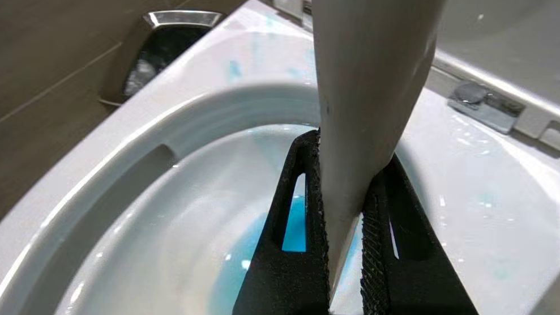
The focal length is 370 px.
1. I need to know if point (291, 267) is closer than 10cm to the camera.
yes
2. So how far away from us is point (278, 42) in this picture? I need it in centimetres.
Roughly 39.2cm from the viewpoint.
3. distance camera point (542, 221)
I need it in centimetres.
I'd estimate 25.0cm.
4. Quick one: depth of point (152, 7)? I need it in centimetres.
About 67.8cm from the camera.
